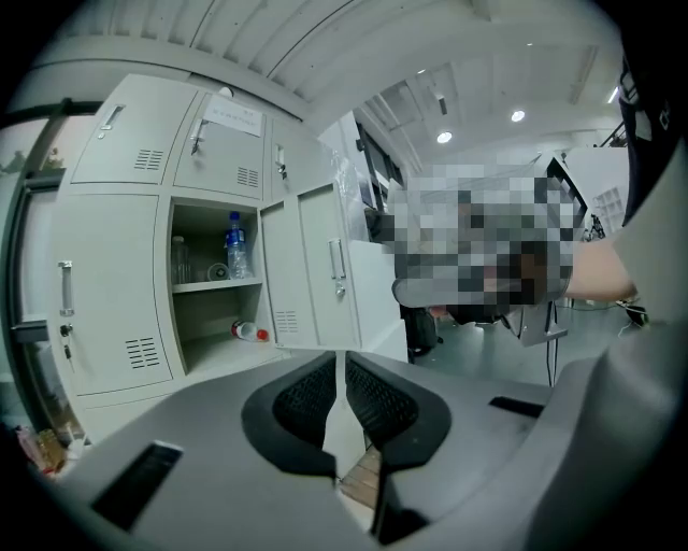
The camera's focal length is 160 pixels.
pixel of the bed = Not visible.
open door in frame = Y.
